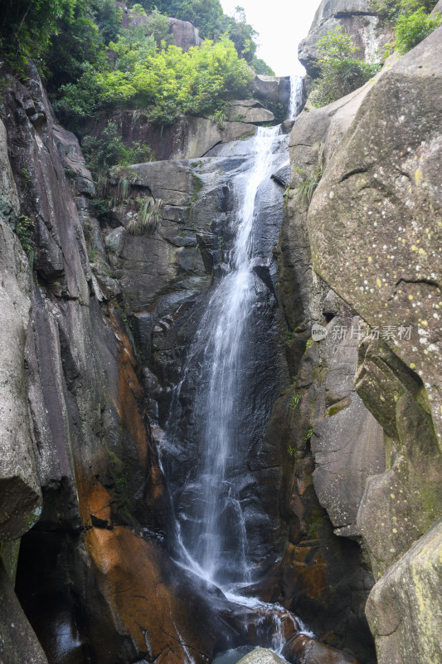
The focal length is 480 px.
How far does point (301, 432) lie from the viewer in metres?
8.72

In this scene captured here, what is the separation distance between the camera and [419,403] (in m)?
3.82

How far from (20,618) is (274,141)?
45.4ft

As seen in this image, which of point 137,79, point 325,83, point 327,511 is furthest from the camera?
point 137,79

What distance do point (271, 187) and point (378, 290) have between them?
9774 millimetres

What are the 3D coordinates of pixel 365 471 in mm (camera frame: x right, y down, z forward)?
(2153, 2072, 7234)

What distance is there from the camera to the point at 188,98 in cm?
1638

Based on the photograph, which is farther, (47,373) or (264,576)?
(264,576)

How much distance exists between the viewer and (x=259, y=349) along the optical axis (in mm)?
10906

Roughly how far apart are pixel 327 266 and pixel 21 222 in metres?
5.29

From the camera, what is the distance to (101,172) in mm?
14086

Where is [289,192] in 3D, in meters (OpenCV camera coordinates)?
(1.55, -3.18, 11.02)

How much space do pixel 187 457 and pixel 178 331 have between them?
312 cm

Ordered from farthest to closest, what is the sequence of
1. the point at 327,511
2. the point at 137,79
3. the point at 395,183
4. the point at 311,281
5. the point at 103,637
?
1. the point at 137,79
2. the point at 311,281
3. the point at 327,511
4. the point at 103,637
5. the point at 395,183

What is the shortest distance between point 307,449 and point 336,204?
214 inches

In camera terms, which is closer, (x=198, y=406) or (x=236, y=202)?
(x=198, y=406)

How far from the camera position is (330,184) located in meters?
4.16

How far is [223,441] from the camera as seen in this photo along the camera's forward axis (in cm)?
1023

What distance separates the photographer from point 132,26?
19.8 meters

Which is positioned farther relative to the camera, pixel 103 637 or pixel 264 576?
pixel 264 576

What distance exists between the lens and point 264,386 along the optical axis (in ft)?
34.7

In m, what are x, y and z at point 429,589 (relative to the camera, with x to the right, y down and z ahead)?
(1.37, 1.69, 3.19)

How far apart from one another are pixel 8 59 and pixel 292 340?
7.60 m
